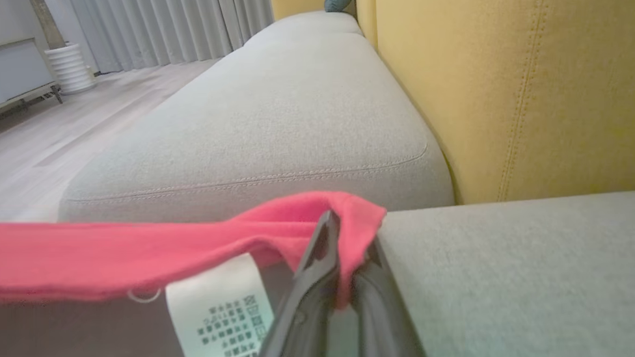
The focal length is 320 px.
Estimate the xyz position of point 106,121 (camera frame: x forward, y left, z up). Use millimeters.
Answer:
(2004, 1258, 337)

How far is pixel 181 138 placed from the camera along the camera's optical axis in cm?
48.9

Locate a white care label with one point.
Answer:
[224,318]

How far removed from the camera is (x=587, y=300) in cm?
15.0

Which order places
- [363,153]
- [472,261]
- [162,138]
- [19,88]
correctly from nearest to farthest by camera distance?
1. [472,261]
2. [363,153]
3. [162,138]
4. [19,88]

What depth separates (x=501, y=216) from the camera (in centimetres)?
22.8

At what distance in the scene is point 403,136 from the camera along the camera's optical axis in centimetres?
44.1

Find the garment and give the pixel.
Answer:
(86, 253)

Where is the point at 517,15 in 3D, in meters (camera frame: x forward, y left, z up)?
(0.281, -0.181, 0.149)

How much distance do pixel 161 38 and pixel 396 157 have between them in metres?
3.76

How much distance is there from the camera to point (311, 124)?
471 mm

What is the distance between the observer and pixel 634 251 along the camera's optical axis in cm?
17.5

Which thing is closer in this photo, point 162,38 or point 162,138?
point 162,138

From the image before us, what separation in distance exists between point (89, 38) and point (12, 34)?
2.835 ft

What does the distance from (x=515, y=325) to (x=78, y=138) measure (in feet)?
7.08

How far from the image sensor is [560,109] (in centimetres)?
28.9

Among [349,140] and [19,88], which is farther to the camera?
[19,88]

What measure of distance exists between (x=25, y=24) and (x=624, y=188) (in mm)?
3931

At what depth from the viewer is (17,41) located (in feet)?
7.56
